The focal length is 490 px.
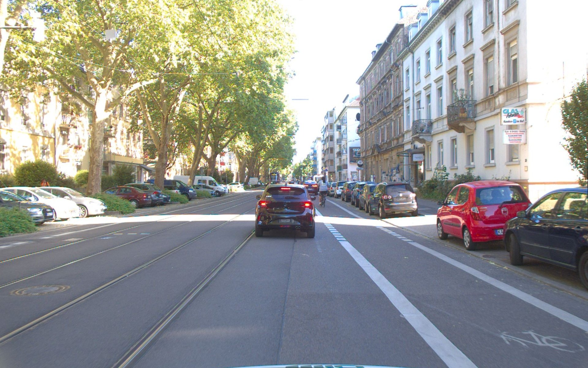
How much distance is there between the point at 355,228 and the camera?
1708 centimetres

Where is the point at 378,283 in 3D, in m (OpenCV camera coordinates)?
(1.21, 1.50, 7.56)

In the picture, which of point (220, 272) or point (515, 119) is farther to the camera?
point (515, 119)

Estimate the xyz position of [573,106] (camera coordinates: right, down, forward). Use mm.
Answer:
(8388, -2173, 15089)

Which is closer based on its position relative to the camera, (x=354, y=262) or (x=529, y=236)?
(x=529, y=236)

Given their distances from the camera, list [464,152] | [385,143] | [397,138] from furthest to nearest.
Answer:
[385,143]
[397,138]
[464,152]

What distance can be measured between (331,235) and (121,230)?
710cm

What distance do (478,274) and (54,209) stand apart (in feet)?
57.0

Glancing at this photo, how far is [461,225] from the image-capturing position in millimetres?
12225

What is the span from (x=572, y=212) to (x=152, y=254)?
801 cm

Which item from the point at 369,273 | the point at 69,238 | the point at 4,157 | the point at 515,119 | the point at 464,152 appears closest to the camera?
the point at 369,273

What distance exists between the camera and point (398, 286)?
7393 mm

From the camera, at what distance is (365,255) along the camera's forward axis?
10656 mm

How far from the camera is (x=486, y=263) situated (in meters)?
9.72

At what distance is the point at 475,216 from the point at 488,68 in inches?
698

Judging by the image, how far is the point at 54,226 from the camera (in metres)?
19.4

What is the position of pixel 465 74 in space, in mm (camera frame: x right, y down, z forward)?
(10036, -6109, 29770)

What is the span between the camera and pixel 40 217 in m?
19.2

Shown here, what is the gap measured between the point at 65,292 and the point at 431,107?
3356 cm

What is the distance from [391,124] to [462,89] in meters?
24.1

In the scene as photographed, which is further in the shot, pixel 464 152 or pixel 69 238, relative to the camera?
pixel 464 152

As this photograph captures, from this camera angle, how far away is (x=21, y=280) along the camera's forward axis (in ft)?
26.0

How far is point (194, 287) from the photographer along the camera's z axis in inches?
283
